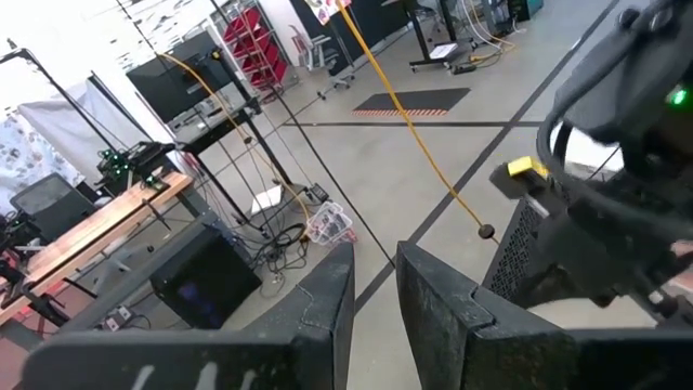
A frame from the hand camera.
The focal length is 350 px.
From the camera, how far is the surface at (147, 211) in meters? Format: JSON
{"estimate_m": 2.10}
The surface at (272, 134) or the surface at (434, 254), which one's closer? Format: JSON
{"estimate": "surface at (434, 254)"}
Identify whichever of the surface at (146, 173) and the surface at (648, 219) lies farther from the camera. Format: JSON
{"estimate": "surface at (146, 173)"}
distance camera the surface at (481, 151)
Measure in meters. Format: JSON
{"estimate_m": 2.47}
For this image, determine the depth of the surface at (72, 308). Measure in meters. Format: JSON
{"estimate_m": 2.56}
